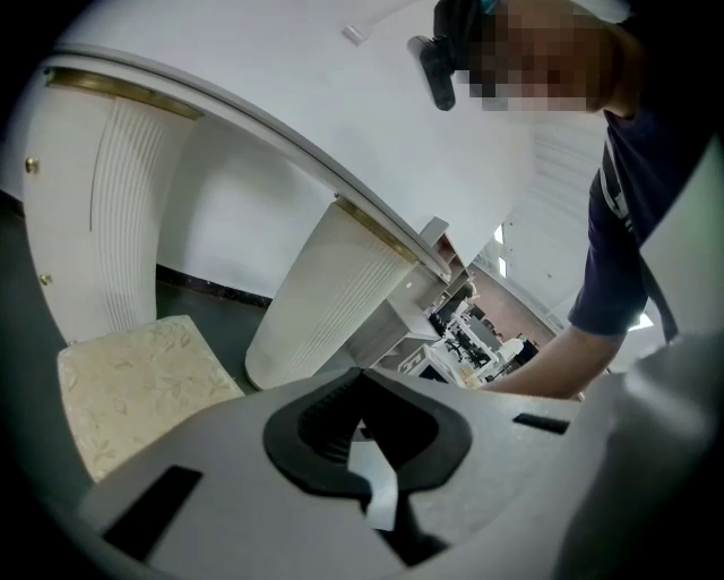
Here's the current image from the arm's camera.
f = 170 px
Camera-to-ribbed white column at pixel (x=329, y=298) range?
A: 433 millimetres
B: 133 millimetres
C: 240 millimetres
A
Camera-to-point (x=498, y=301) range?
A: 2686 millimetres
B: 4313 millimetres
B
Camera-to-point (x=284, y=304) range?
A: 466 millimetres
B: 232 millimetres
A
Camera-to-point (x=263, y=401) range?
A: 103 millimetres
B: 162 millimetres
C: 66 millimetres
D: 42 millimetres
C
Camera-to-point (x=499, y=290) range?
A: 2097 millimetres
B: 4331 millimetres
B
